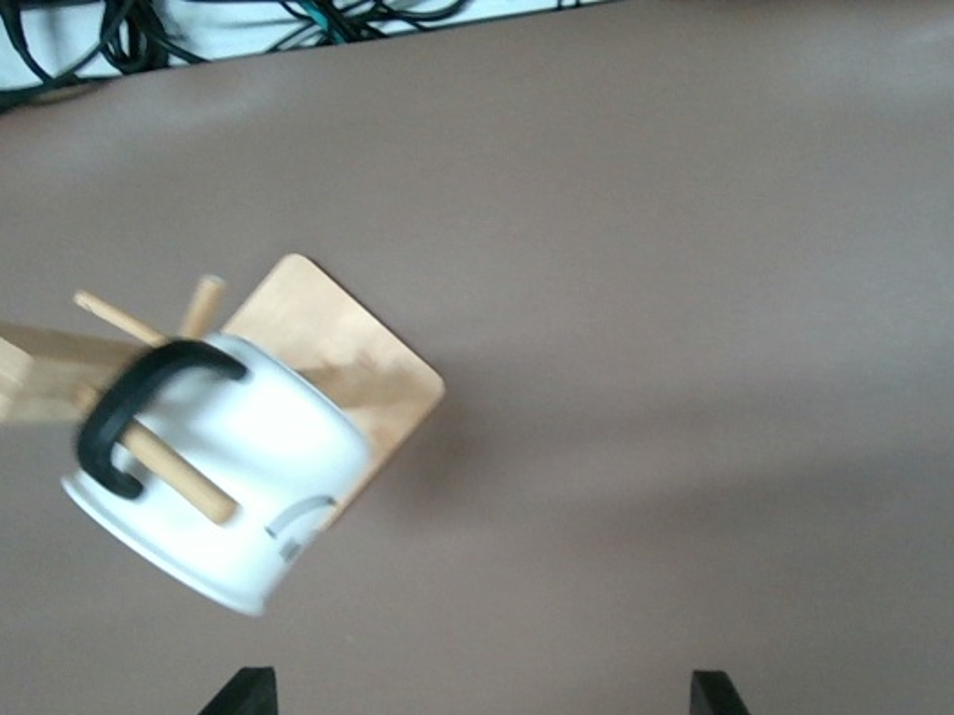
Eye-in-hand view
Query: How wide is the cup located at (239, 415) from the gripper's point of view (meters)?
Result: 0.096 m
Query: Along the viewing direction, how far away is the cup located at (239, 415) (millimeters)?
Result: 263 mm
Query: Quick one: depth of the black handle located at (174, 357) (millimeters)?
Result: 236 mm
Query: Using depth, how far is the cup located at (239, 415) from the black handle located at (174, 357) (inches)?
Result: 1.4 in
